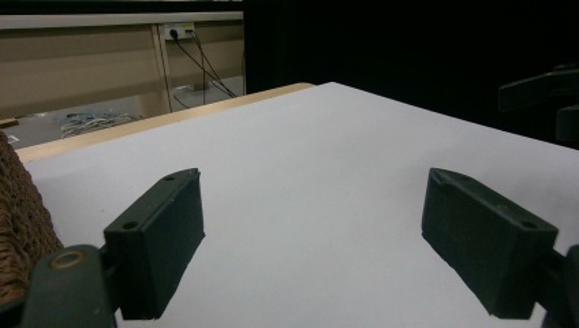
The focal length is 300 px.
What is the depth value of the point at [230, 301]? Use centimetres.
=> Maybe 21.3 centimeters.
Is the point at [191, 142] set back farther from the camera than the point at [209, 89]? (Y/N)
=> N
What's the front-to-back distance from the point at [190, 264] to the point at [131, 38], relative to the camera? Use centimetres.
=> The point at [131, 38] sits 112.9 centimeters further back.
How far is the point at [530, 149] from where the picture was taken? Use centimetres.
=> Approximately 44.5 centimeters.
Judging from the image, how far is the point at [530, 149] from the point at [209, 89]? Use centimetres.
=> It comes to 161.9 centimeters.
Quick one: depth of the point at [210, 185]? Use centimetres.
=> Close to 33.5 centimeters.
